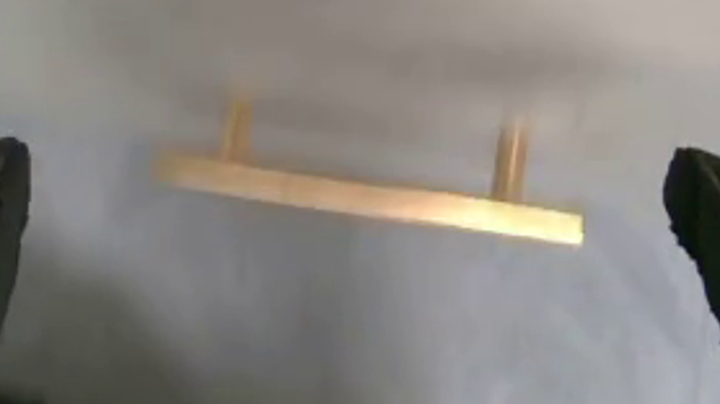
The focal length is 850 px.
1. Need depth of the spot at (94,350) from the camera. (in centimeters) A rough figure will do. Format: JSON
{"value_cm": 68}
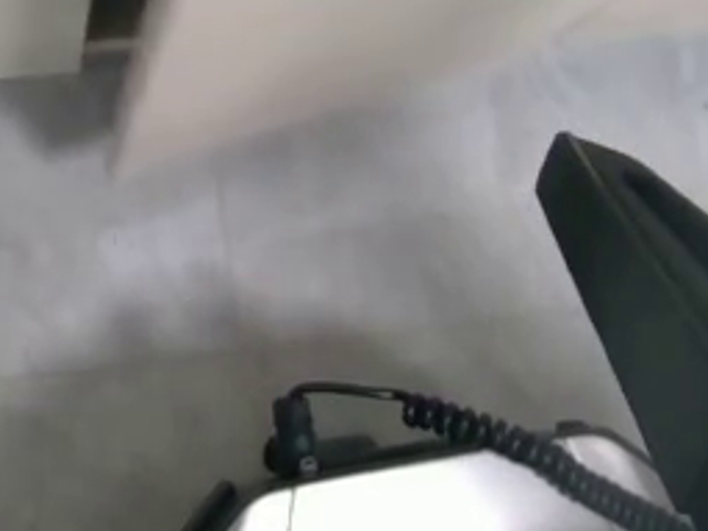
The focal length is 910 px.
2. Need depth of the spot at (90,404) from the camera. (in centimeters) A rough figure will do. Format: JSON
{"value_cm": 69}
